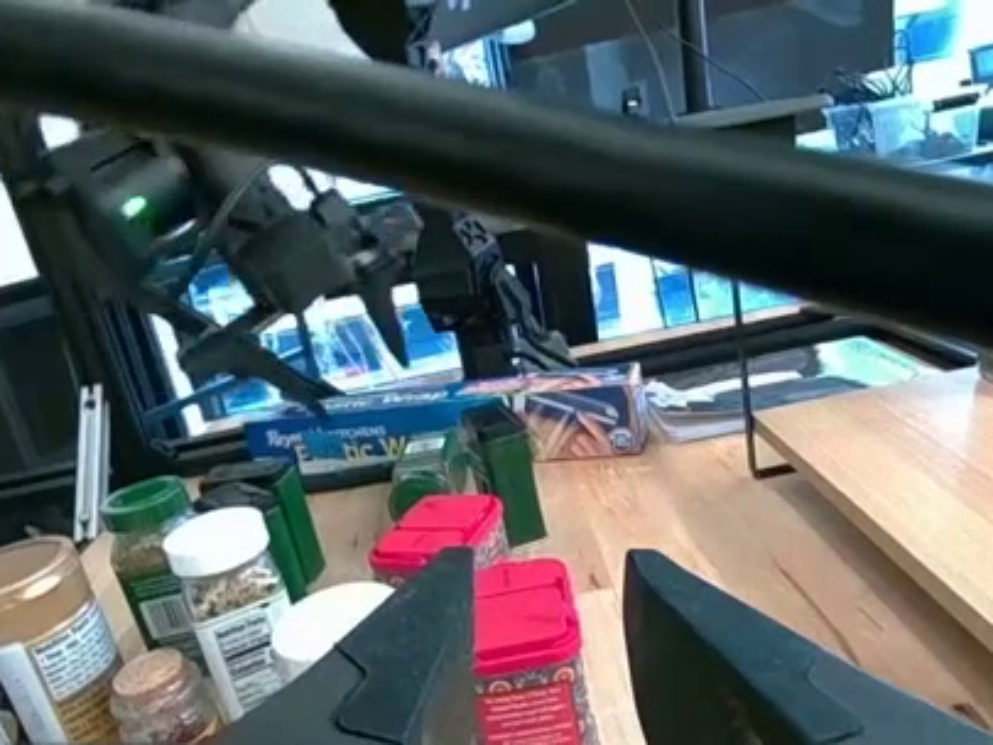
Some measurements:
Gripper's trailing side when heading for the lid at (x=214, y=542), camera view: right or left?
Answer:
right
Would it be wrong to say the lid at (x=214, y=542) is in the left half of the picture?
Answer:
no
